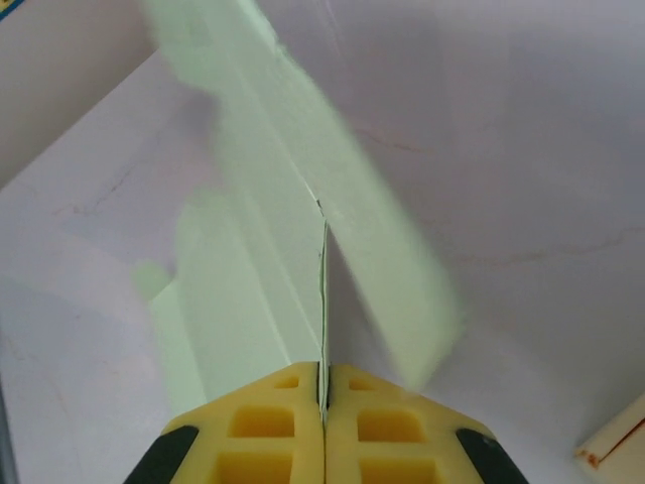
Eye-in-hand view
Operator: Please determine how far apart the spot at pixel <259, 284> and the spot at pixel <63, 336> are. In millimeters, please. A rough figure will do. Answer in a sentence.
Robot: Taking depth into account, the spot at pixel <259, 284> and the spot at pixel <63, 336> are 215 mm apart.
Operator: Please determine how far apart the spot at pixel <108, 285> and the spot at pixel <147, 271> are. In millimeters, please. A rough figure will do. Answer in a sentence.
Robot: Taking depth into account, the spot at pixel <108, 285> and the spot at pixel <147, 271> are 48 mm apart.
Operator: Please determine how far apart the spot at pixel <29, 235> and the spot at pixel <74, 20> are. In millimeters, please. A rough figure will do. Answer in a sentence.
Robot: Taking depth into account, the spot at pixel <29, 235> and the spot at pixel <74, 20> are 312 mm apart.
